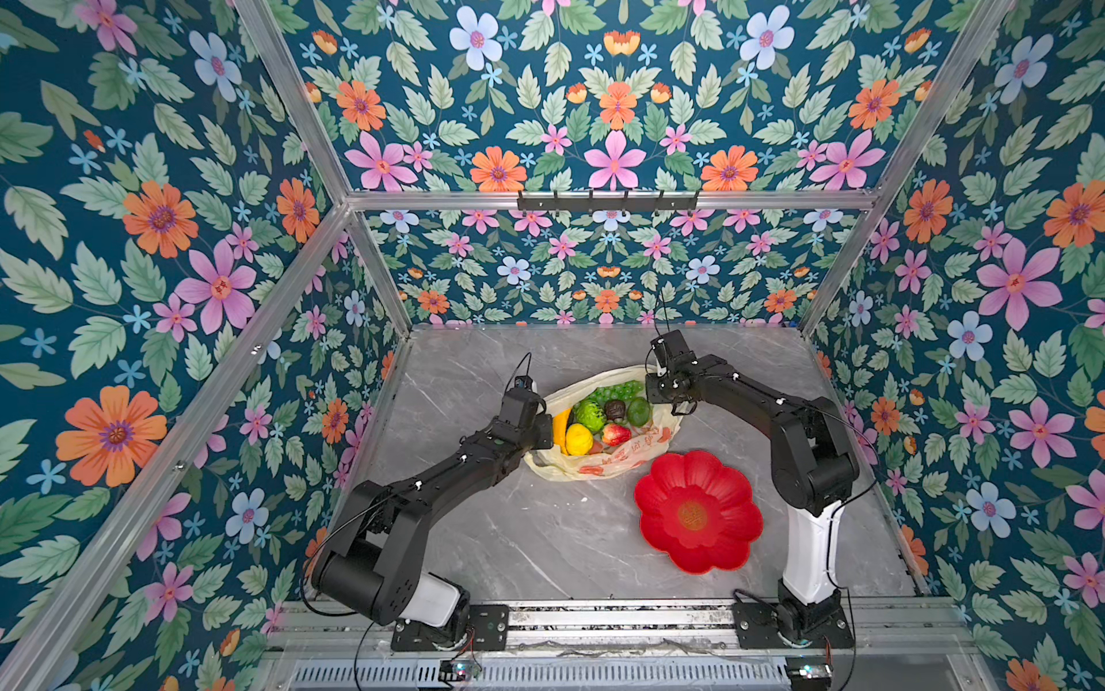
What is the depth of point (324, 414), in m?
0.918
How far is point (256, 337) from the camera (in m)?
0.678
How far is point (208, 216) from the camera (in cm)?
63.6
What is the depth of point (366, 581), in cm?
43.5
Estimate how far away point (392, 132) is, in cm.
84.3
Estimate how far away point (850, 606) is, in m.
0.730
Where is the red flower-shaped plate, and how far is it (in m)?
(698, 511), 0.891 m
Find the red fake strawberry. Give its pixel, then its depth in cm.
(614, 434), 96.3 cm
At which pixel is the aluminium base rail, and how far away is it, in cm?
(553, 647), 73.8 cm
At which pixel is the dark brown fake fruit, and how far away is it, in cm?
(616, 410), 99.7 cm
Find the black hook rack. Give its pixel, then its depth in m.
(556, 204), 0.935 m
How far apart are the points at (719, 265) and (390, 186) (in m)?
0.818
